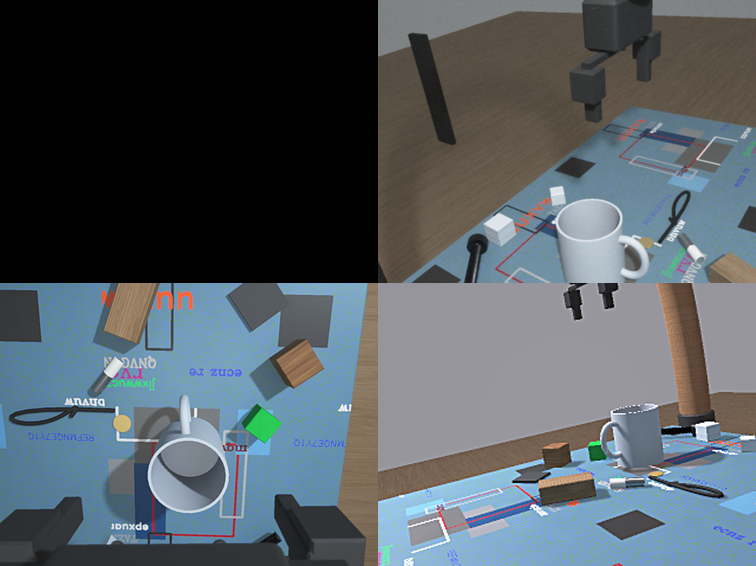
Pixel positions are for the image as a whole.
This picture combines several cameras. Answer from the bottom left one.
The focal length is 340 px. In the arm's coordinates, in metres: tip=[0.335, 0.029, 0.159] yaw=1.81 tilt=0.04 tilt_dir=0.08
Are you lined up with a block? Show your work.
Block: at (130, 310)
Spot straight below the gripper: (187, 421)
Error right in the image ≈ -0.062 m
Error up in the image ≈ 0.116 m
Image right, in the arm's axes = (cos(yaw), sin(yaw)) = (cos(1.81), sin(1.81)) = (-0.237, 0.972)
Image up, in the arm's axes = (-sin(yaw), cos(yaw)) = (-0.972, -0.237)
Move = error right * image right + error up * image up = -0.062 * (-0.237, 0.972) + 0.116 * (-0.972, -0.237) = (-0.098, -0.088) m
New position = tip + move = (0.335, 0.029) + (-0.098, -0.088) = (0.237, -0.059) m
Length of the move = sqrt((-0.098)^2 + (-0.088)^2) = 0.132 m
Lined up (within 0.02 m)? 0.132 >= 0.02, so no
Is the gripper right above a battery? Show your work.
Battery: at (107, 375)
Spot straight below the gripper: (187, 421)
Error right in the image ≈ -0.098 m
Error up in the image ≈ 0.044 m
Image right, in the arm's axes = (cos(yaw), sin(yaw)) = (cos(1.81), sin(1.81)) = (-0.237, 0.972)
Image up, in the arm's axes = (-sin(yaw), cos(yaw)) = (-0.972, -0.237)
Move = error right * image right + error up * image up = -0.098 * (-0.237, 0.972) + 0.044 * (-0.972, -0.237) = (-0.020, -0.106) m
New position = tip + move = (0.335, 0.029) + (-0.020, -0.106) = (0.315, -0.077) m
Length of the move = sqrt((-0.020)^2 + (-0.106)^2) = 0.108 m
Lined up (within 0.02 m)? 0.108 >= 0.02, so no
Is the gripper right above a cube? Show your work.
Cube: at (261, 423)
Spot straight below the gripper: (187, 421)
Error right in the image ≈ 0.085 m
Error up in the image ≈ -0.017 m
Image right, in the arm's axes = (cos(yaw), sin(yaw)) = (cos(1.81), sin(1.81)) = (-0.237, 0.972)
Image up, in the arm's axes = (-sin(yaw), cos(yaw)) = (-0.972, -0.237)
Move = error right * image right + error up * image up = 0.085 * (-0.237, 0.972) + (-0.017) * (-0.972, -0.237) = (-0.004, 0.087) m
New position = tip + move = (0.335, 0.029) + (-0.004, 0.087) = (0.331, 0.116) m
Length of the move = sqrt((-0.004)^2 + 0.087^2) = 0.087 m
Lined up (within 0.02 m)? 0.087 >= 0.02, so no
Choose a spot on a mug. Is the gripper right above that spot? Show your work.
Mug: at (188, 464)
Spot straight below the gripper: (187, 421)
Error right in the image ≈ -0.003 m
Error up in the image ≈ -0.076 m
Image right, in the arm's axes = (cos(yaw), sin(yaw)) = (cos(1.81), sin(1.81)) = (-0.237, 0.972)
Image up, in the arm's axes = (-sin(yaw), cos(yaw)) = (-0.972, -0.237)
Move = error right * image right + error up * image up = -0.003 * (-0.237, 0.972) + (-0.076) * (-0.972, -0.237) = (0.075, 0.015) m
New position = tip + move = (0.335, 0.029) + (0.075, 0.015) = (0.410, 0.044) m
Length of the move = sqrt(0.075^2 + 0.015^2) = 0.076 m
Lined up (within 0.02 m)? 0.076 >= 0.02, so no
